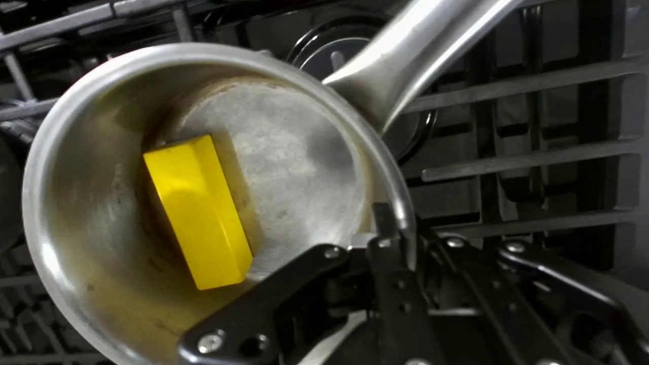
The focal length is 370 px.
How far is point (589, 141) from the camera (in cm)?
27.1
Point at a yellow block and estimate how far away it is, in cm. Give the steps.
Location: (200, 213)
Opposite edges: (176, 144), (226, 285)
Span in pixels = √((226 - 176)² + (285 - 144)²) = 150 px
Physical span ≈ 8.2 cm
Distance = focal length × physical span / span in pixels = 370 × 8.2 / 150 = 20.2 cm
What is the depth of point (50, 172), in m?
0.152
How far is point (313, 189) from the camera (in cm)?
22.1
